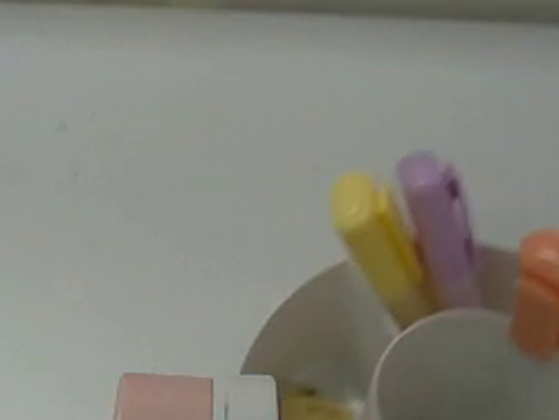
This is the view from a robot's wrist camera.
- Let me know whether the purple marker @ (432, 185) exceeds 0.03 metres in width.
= No.
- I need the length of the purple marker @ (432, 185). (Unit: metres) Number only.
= 0.052
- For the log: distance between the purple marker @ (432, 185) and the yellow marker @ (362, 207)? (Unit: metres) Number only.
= 0.021
